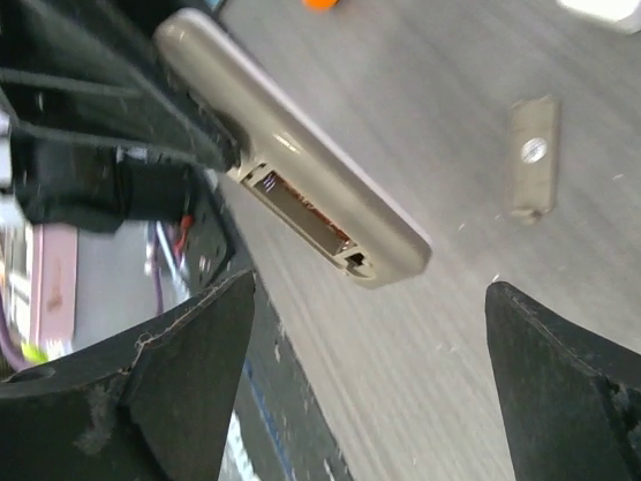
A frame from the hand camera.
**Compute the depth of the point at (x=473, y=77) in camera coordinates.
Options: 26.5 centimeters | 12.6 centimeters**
26.5 centimeters

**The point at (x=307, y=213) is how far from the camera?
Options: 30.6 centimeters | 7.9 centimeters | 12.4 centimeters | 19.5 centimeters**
19.5 centimeters

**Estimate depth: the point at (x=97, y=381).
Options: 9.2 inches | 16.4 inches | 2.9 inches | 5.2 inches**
2.9 inches

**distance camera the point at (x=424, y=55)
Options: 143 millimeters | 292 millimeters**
292 millimeters

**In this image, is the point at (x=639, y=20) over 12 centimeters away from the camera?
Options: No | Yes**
Yes

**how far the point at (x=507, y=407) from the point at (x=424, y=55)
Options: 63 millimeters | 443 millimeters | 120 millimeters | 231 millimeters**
231 millimeters

